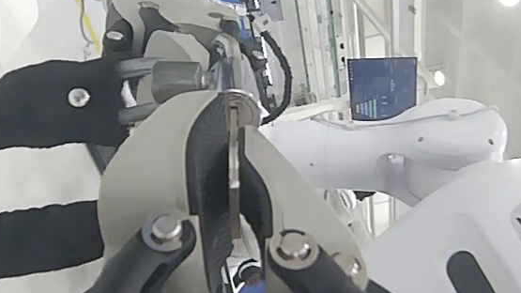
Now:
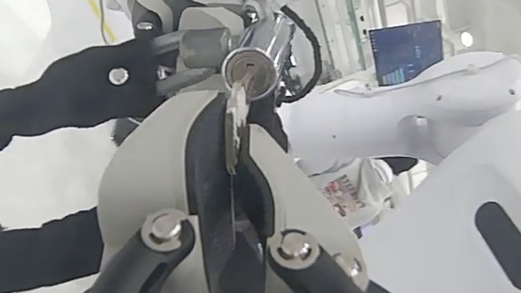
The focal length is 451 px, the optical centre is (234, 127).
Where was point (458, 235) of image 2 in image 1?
[429, 281]
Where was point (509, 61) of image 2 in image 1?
[488, 111]
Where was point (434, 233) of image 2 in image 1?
[405, 276]
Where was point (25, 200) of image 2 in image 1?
out of view
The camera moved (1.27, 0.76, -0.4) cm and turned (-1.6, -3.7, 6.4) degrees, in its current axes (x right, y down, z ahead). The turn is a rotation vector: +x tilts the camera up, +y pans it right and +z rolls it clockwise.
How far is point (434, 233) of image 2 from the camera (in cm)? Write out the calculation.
Match in image 1: (405, 276)
Lens distortion: small
Corrected for the turn = (405, 276) rotated by (1.6, 3.7, -6.4) degrees = (453, 244)
Shift in x = 453 − 434 = 19 px
Pixels from centre = 453 − 234 = 219 px
Depth = (focal length × move right − pixels from centre × move ahead) ÷ shift = (451 × 1.27 − 219 × (-0.4)) ÷ 19 = (572.77 − (-87.6)) ÷ 19 = 660.37 ÷ 19 = 34.8 cm
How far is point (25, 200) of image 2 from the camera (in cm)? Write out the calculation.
Match in image 1: out of view, so can't triangulate
Depth ≈ 163.6 cm
